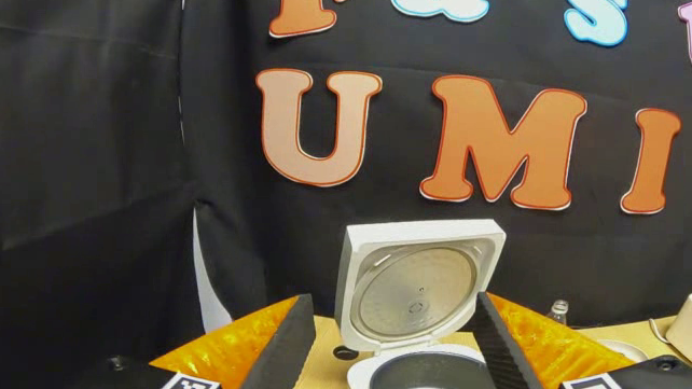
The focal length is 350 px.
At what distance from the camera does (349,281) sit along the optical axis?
40.1cm

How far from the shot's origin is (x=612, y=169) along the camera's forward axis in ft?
2.08

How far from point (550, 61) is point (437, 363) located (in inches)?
28.90

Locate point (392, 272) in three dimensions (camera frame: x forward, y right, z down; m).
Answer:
(0.421, 0.057, 0.112)

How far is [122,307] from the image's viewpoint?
0.63 metres

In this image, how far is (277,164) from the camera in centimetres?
86.1

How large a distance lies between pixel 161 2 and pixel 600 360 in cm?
104.7

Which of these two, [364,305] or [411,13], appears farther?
[411,13]

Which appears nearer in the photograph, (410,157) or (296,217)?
(410,157)

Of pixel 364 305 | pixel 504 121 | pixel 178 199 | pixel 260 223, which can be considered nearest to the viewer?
pixel 364 305

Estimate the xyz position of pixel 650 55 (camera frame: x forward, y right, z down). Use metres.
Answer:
(0.536, 0.754, -0.376)

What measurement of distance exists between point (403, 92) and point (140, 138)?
24.78 inches

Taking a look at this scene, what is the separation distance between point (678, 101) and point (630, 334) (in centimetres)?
72.1

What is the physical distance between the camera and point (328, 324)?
0.84 metres

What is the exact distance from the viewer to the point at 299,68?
0.78 metres

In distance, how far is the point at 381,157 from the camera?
0.77m

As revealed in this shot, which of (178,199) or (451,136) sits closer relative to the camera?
(451,136)

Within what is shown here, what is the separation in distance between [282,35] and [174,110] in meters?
0.38

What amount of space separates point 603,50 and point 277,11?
821 millimetres

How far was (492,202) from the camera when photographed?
721 millimetres

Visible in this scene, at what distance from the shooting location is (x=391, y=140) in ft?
2.47

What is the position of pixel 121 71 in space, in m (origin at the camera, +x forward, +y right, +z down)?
(0.607, -0.517, -0.288)

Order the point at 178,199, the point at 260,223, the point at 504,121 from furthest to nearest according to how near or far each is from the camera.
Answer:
the point at 260,223 → the point at 178,199 → the point at 504,121
